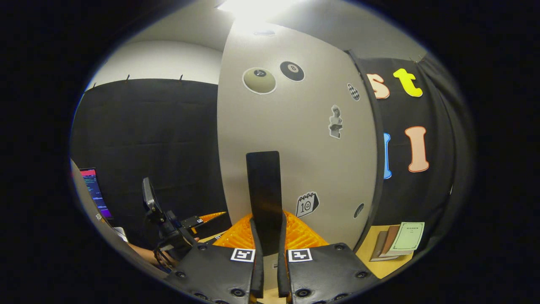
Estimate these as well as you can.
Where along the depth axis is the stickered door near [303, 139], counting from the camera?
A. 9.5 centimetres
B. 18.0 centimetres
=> B
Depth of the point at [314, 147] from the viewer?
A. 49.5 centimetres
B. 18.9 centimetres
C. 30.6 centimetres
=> B
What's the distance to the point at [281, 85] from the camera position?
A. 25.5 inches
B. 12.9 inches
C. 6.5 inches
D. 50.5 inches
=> C
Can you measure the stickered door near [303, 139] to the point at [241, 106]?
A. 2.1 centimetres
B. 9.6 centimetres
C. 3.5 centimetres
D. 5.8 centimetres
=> B
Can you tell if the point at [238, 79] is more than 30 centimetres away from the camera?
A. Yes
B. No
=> B
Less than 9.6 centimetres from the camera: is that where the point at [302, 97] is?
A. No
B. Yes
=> A
